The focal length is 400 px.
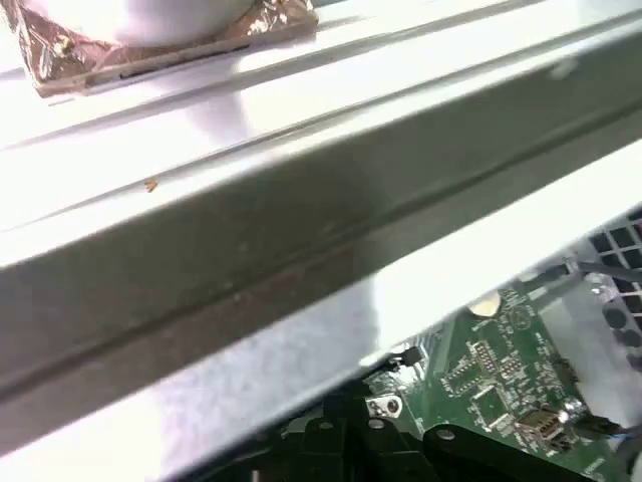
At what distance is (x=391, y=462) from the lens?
0.092 m

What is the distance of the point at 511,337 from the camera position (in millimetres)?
204

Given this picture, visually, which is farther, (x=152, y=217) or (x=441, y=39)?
(x=441, y=39)

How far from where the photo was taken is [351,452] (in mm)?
109

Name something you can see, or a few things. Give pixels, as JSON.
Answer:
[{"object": "case wall", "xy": [302, 252]}]

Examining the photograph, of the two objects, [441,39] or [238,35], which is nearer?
[238,35]

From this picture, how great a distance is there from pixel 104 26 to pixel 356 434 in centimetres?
21.8

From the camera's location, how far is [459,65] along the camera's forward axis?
0.857 feet

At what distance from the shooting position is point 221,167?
0.215 m

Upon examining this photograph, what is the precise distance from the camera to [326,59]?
9.51 inches

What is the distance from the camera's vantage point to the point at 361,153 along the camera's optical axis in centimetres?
22.6

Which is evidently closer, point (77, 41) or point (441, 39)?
point (77, 41)

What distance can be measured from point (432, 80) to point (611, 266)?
0.508 feet

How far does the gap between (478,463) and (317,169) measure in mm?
161

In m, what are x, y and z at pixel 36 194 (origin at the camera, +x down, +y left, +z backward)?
(-0.025, 0.138, -0.192)

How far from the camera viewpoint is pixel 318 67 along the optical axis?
0.239 m

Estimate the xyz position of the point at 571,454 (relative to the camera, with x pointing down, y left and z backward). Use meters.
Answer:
(0.105, -0.127, -0.198)

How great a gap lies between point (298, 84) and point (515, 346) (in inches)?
7.39
